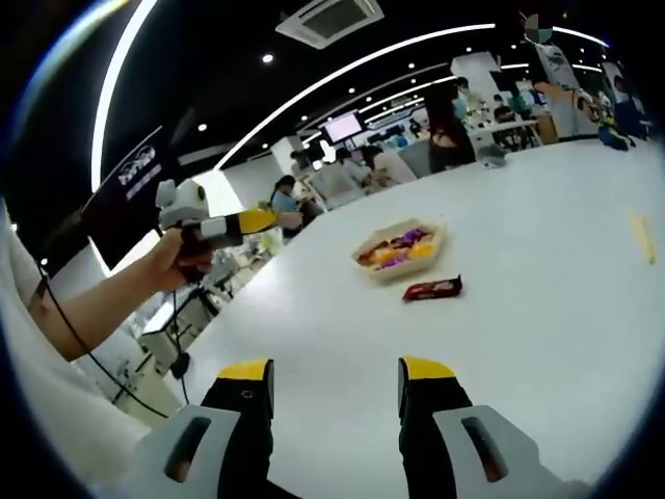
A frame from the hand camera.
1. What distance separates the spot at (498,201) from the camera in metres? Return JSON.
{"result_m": 0.43}
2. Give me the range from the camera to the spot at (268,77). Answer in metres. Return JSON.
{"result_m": 2.59}
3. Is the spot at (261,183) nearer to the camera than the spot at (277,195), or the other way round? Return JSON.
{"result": "spot at (277,195)"}
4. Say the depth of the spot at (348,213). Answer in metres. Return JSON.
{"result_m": 1.03}
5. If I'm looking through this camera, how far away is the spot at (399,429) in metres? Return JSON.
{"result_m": 0.16}
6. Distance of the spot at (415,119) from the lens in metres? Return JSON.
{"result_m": 4.61}
